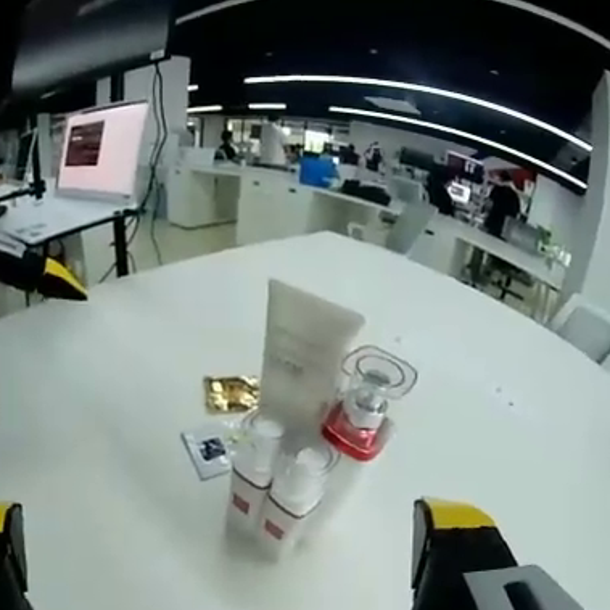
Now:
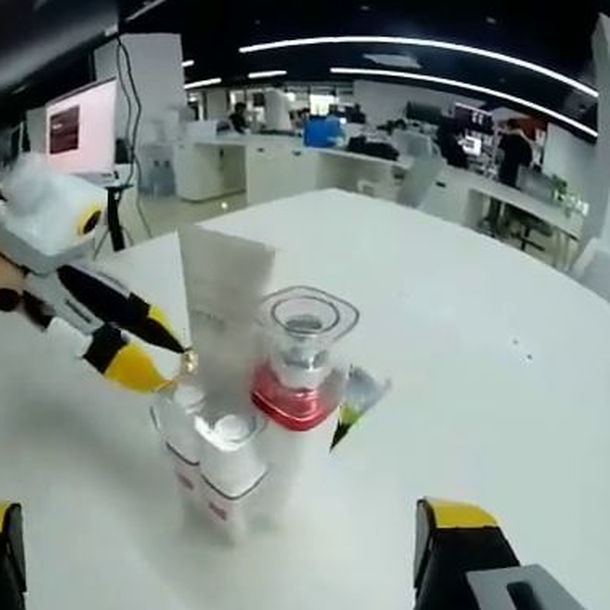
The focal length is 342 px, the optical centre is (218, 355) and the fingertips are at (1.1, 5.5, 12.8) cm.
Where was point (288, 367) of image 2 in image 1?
[359, 410]
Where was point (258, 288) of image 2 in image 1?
[344, 346]
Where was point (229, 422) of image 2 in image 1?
[311, 453]
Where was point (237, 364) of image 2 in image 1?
[309, 404]
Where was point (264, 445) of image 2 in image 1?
[330, 472]
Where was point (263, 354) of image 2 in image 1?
[337, 398]
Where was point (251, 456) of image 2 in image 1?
[318, 482]
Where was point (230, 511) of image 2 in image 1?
[289, 529]
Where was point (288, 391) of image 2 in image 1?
[355, 429]
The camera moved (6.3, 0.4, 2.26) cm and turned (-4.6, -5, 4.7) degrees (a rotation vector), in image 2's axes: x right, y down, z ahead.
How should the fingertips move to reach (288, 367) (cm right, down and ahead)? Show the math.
Same point in image 1: (359, 410)
Lens distortion: too large to triangulate
Depth by eye ≈ 14.1 cm
Right of the camera = (x - centre x) · depth / focal length = (288 - 218) · 14.1 / 342 = 2.9 cm
Down from the camera = (y - centre y) · depth / focal length = (367 - 355) · 14.1 / 342 = 0.5 cm
Offset = (right, down, depth) - fingertips = (2.9, 0.5, 14.1) - (1.1, 5.5, 12.8) = (1.8, -5.0, 1.3) cm
Between the fingers? no
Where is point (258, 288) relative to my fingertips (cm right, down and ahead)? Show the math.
Same point in image 1: (344, 346)
Lens distortion: small
Without the rotation = (344, 346) rotated by (4.6, 5, -4.7) degrees = (378, 306)
Shift in x = 378 - 258 = 120 px
Pixels from centre = 378 - 218 = 160 px
Depth = (focal length · move right - pixels from centre · move ahead) / shift = (342 · 6.3 - 160 · 2.26) / 120 = (2154.6 - 361.6) / 120 = 1793 / 120 = 14.9 cm
Right of the camera = (x - centre x) · depth / focal length = (258 - 218) · 14.9 / 342 = 1.7 cm
Down from the camera = (y - centre y) · depth / focal length = (288 - 355) · 14.9 / 342 = -2.9 cm
Offset = (right, down, depth) - fingertips = (1.7, -2.9, 14.9) - (1.1, 5.5, 12.8) = (0.6, -8.4, 2.1) cm
Between the fingers? no
